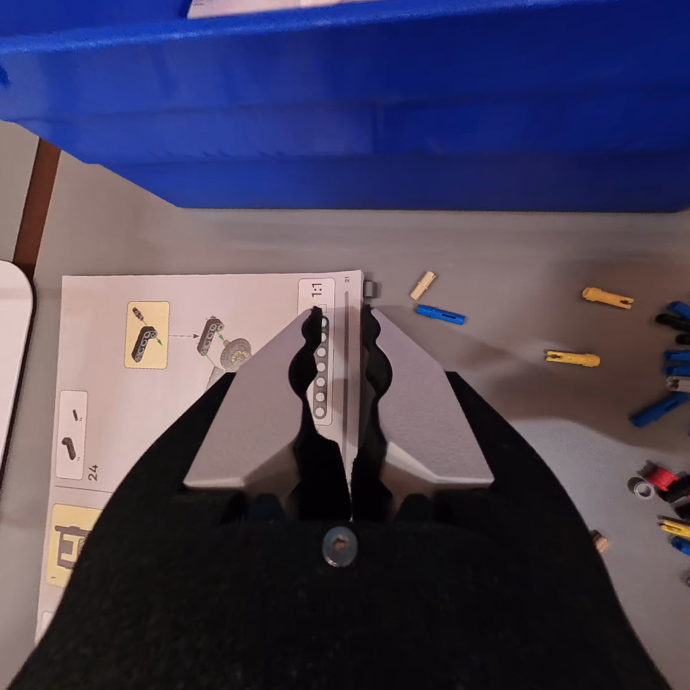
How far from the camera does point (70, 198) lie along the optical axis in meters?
0.193

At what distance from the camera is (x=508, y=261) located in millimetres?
147

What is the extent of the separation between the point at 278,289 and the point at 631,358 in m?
0.179

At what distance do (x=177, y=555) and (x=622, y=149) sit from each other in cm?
16.0

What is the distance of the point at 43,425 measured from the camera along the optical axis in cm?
18.9

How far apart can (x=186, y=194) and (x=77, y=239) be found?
3.81 inches

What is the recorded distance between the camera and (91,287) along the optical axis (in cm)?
18.3

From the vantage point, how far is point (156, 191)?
157 mm

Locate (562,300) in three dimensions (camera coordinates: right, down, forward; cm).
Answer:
(10.7, -2.2, 14.2)

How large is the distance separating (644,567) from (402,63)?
0.217m

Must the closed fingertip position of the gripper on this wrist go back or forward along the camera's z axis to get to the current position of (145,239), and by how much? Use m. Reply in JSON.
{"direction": "forward", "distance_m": 0.030}

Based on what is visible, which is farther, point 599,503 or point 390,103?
point 599,503

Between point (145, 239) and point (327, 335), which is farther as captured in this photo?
point (145, 239)

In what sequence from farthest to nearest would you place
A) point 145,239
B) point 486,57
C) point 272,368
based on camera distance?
1. point 145,239
2. point 272,368
3. point 486,57

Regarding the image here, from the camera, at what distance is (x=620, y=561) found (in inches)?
5.24

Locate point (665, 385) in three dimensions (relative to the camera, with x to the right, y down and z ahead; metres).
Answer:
(0.148, 0.018, 0.133)

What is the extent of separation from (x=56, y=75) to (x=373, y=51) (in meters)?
0.088

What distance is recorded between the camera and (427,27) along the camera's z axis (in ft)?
0.194

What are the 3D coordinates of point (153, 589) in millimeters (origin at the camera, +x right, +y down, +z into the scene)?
(-30, 38, 45)

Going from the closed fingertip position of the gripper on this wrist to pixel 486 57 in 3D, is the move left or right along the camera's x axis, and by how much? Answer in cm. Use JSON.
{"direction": "right", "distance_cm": 3.2}

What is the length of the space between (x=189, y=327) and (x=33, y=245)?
0.444 feet

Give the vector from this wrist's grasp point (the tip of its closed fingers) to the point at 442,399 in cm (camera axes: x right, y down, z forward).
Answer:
(2.9, 3.0, -6.8)

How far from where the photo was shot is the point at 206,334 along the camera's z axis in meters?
0.170

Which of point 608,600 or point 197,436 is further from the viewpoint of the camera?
point 197,436

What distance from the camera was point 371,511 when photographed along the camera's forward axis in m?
0.149

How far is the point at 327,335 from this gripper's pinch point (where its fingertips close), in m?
0.014

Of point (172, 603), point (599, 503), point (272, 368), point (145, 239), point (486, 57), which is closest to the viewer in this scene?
point (172, 603)
